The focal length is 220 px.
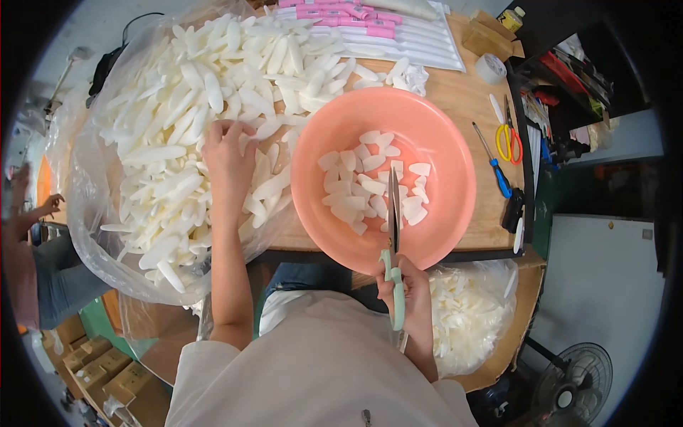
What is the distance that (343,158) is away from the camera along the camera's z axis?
386mm

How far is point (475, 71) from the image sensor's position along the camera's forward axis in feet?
1.303

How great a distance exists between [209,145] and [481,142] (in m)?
0.542

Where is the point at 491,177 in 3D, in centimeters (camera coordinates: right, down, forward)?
(36.4, -10.2, 41.5)

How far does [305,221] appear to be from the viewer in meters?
0.321

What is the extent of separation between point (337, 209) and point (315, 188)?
5.4 centimetres

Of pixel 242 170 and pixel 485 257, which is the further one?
pixel 485 257

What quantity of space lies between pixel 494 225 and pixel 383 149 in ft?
1.056

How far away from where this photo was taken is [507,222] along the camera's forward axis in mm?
406

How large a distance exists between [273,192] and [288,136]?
113 millimetres

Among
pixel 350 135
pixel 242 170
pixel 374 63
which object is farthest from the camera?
pixel 374 63

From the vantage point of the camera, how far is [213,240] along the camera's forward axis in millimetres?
277

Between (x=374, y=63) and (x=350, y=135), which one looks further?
(x=374, y=63)

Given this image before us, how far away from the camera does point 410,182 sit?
0.411m

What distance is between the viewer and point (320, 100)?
0.352 metres

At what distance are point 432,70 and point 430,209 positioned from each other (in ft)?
1.111

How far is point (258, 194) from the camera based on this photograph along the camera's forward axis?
35.7cm

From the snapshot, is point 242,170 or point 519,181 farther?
point 519,181

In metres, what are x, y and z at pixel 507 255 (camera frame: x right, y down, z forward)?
(0.426, 0.087, 0.423)

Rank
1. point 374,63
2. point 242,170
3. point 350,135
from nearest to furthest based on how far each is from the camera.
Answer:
1. point 242,170
2. point 350,135
3. point 374,63

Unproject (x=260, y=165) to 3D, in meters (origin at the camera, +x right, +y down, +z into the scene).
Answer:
(-0.138, -0.101, 0.373)

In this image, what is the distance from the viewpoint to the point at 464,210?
1.083ft

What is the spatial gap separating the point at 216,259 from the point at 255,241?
0.087 metres
